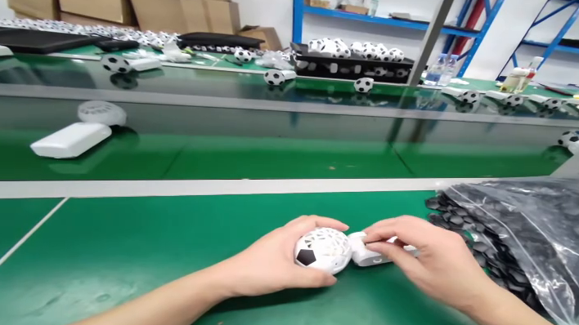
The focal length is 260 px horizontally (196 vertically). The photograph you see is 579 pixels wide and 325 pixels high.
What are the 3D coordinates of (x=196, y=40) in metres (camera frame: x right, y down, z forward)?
(-0.644, -1.167, 2.184)

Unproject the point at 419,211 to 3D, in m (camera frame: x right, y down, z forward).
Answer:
(0.192, 0.096, 0.347)

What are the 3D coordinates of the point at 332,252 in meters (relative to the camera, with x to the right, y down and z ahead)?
(0.040, 0.113, 0.230)

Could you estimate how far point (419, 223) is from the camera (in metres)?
0.205

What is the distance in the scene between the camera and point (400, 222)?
0.208 m

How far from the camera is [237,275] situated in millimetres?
213

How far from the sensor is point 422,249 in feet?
0.593

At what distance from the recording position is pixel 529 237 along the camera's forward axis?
0.877 feet

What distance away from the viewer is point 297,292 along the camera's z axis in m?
0.248

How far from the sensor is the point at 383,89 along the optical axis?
111.7 cm

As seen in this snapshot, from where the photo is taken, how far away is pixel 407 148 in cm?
327.2

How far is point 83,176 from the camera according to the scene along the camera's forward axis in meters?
0.460
